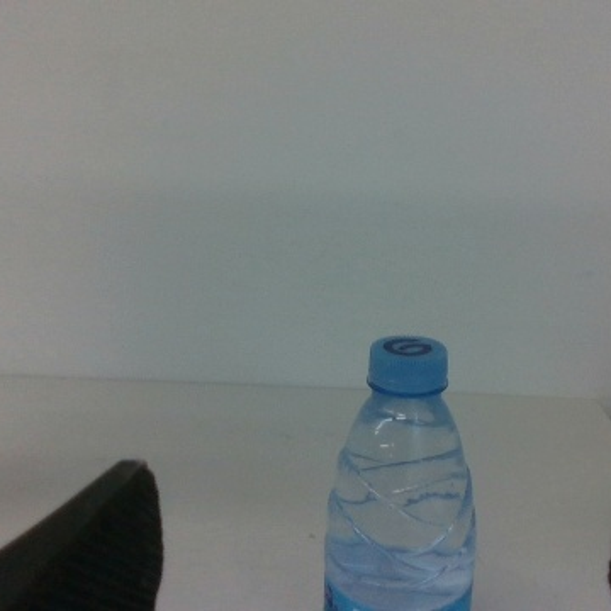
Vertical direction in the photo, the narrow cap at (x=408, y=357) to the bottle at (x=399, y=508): down.
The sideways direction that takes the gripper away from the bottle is left.
